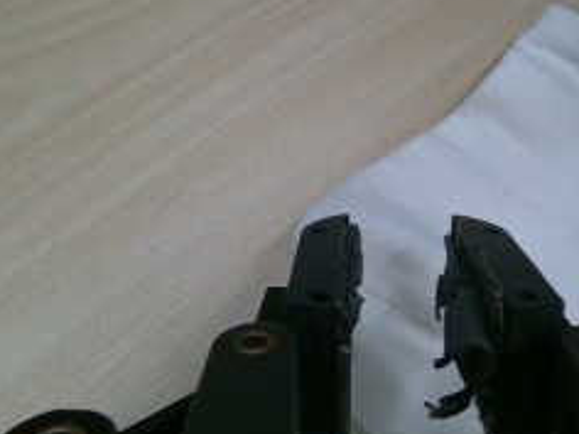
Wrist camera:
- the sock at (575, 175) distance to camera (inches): 6.4
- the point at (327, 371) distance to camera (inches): 3.0
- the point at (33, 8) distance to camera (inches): 7.6
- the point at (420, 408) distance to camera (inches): 4.5
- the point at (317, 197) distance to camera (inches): 6.2
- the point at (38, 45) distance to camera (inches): 7.2
